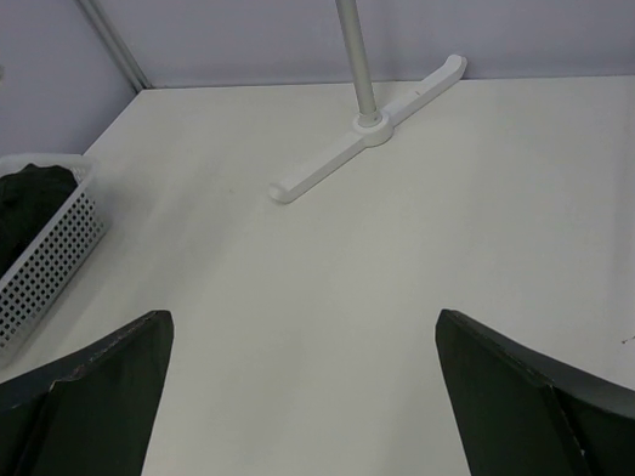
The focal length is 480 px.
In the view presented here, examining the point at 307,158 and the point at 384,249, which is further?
the point at 307,158

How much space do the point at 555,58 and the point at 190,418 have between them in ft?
2.26

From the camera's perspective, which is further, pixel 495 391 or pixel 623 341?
pixel 623 341

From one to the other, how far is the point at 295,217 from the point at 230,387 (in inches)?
9.72

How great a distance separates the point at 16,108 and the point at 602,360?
97.0 centimetres

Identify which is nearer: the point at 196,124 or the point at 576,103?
the point at 576,103

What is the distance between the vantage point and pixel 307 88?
0.86 metres

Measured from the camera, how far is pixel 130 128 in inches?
37.46

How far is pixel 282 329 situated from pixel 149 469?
0.649 ft

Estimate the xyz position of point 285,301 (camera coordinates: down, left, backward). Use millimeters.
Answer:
(76, 38, -562)

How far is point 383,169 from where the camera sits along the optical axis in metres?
0.67

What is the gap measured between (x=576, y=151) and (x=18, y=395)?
646 mm

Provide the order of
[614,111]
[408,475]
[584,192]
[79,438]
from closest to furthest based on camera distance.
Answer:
[79,438]
[408,475]
[584,192]
[614,111]

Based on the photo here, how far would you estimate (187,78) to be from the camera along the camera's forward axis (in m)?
1.01

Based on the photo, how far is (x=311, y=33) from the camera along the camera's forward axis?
81.8 centimetres

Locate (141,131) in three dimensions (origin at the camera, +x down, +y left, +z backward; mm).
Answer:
(-208, 346, -931)

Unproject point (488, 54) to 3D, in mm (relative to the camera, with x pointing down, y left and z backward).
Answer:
(-277, -258, -730)

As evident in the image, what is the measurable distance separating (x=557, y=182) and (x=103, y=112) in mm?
892

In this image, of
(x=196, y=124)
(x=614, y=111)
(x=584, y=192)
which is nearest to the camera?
(x=584, y=192)

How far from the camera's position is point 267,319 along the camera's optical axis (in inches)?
21.73

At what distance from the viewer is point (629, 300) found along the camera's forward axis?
45.3cm

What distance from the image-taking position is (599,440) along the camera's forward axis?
0.07 metres

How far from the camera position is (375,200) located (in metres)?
0.63
